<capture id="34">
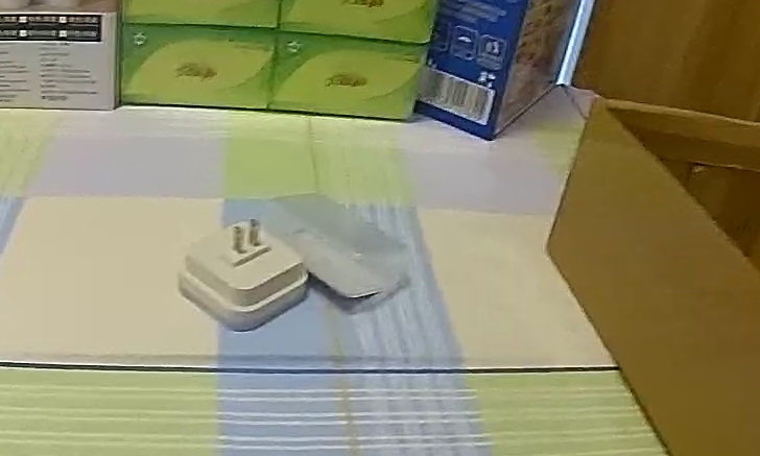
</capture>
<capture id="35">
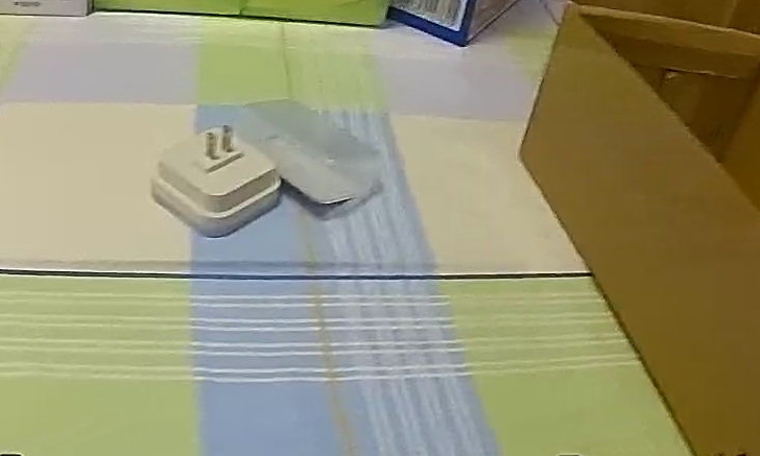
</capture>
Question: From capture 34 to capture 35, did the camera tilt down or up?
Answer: down

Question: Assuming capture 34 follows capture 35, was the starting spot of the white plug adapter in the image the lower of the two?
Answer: no

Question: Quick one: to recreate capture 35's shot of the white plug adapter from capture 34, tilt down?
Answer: yes

